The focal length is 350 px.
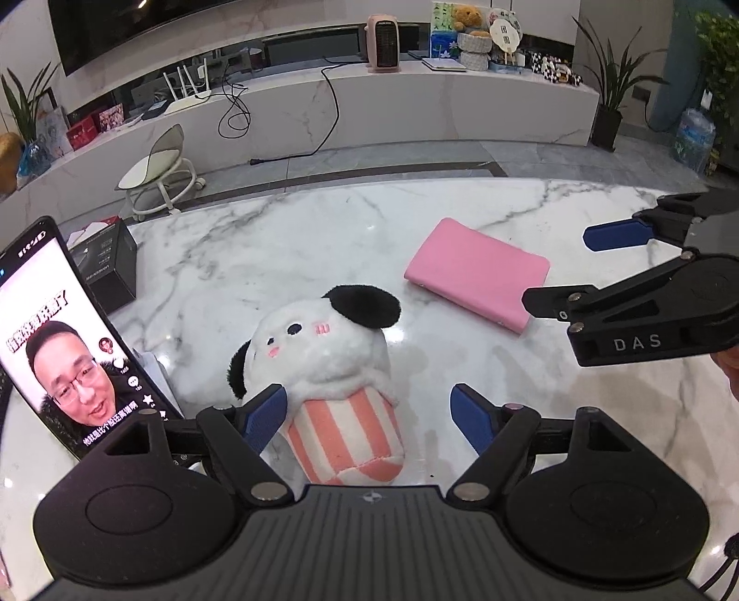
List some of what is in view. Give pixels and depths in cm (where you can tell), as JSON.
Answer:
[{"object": "marble table", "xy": [277, 259], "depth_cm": 30.9}, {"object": "stool", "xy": [157, 171], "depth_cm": 95.8}, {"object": "black box", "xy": [106, 268], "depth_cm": 25.6}, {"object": "phone", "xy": [60, 342]}, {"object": "white plush dog", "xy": [324, 370], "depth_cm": 15.8}]

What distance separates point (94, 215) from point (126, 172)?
0.29 meters

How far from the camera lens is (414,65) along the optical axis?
44.82 inches

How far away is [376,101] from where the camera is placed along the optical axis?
113.4cm

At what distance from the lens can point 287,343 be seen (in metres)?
0.17

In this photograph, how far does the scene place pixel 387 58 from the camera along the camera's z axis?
1004 mm

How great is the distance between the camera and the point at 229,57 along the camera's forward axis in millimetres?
1067

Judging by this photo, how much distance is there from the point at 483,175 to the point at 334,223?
98.4 cm

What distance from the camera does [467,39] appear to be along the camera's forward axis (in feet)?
3.36

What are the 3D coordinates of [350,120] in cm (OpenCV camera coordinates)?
(-8.3, -73.0, 118.8)

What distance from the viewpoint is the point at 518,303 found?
237mm

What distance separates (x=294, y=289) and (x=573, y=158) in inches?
59.18

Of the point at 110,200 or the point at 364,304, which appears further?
the point at 110,200

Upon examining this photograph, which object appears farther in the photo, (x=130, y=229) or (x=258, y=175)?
(x=258, y=175)

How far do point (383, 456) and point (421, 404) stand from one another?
7.8 cm

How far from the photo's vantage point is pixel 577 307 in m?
0.14

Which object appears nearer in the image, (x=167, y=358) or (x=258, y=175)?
(x=167, y=358)

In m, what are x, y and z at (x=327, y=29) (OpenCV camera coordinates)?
(-0.191, -1.203, 1.110)
